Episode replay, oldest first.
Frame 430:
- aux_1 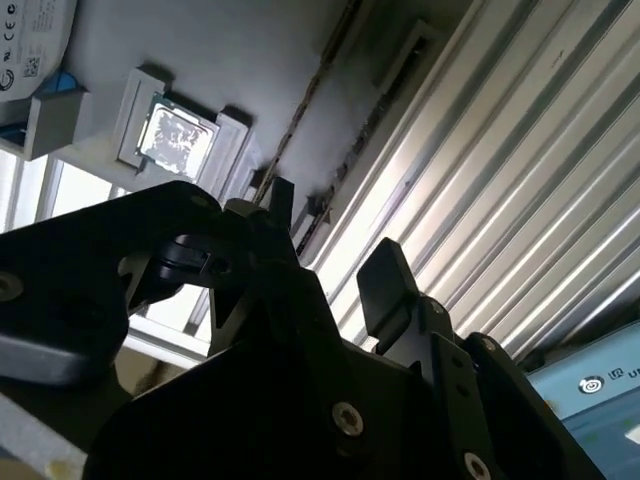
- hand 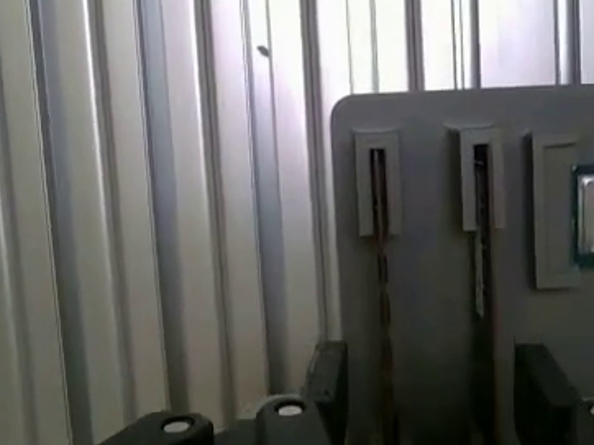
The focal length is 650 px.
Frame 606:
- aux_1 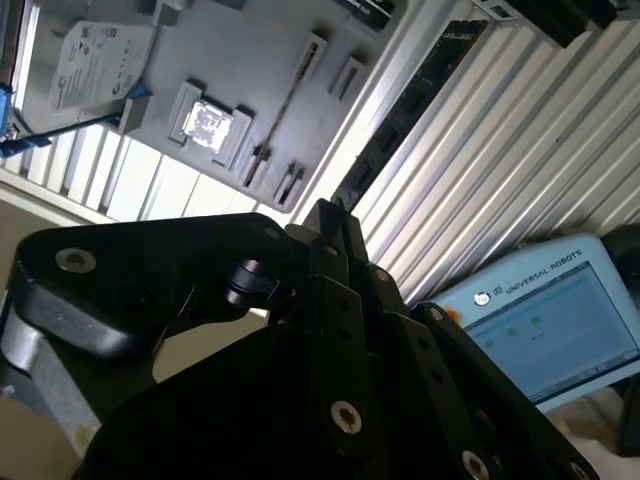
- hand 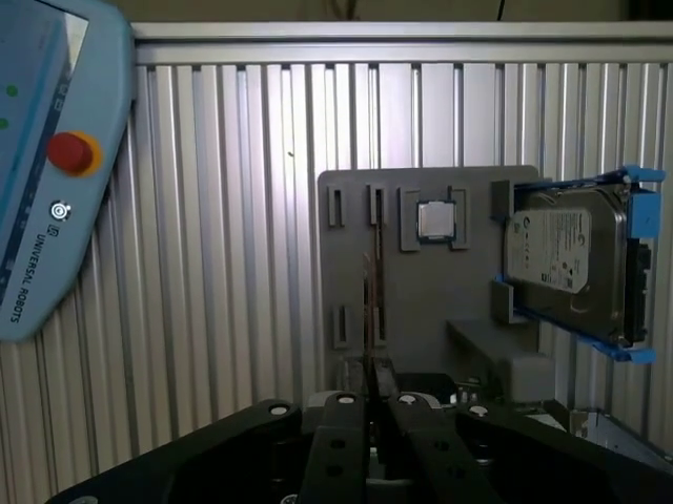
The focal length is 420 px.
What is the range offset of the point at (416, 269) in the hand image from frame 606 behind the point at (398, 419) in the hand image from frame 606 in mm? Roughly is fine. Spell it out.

Two hundred eighty-five millimetres.

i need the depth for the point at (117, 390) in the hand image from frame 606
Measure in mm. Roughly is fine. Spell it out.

Three hundred ninety-four millimetres.

